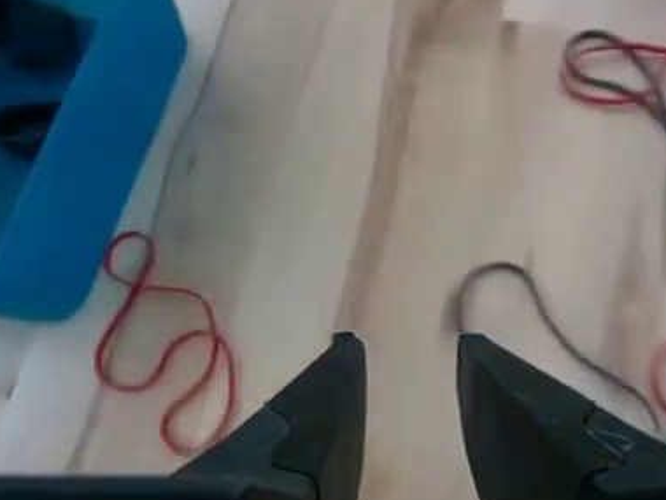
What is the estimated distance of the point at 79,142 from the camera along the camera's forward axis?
0.759 ft

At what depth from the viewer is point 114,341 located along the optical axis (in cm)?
25.4

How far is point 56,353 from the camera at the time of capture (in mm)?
256

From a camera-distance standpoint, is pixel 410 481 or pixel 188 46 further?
pixel 188 46

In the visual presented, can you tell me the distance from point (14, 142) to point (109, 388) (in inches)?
5.06

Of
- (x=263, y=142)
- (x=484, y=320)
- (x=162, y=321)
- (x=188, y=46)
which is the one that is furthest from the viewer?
(x=188, y=46)

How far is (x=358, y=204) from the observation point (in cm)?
25.9

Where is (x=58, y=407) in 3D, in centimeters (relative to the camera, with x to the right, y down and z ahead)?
(-11.8, 6.8, 24.8)

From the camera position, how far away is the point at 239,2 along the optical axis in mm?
311

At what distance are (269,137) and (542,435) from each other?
9.16 inches

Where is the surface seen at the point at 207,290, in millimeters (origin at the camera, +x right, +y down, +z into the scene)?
(-55, 18, 256)

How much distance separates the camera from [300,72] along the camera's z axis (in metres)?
0.288

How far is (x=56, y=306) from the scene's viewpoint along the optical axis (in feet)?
0.807

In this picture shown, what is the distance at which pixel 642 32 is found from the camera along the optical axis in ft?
0.874

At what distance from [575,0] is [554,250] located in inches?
5.27

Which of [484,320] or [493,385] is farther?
[484,320]

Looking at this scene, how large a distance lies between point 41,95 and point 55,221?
0.375ft
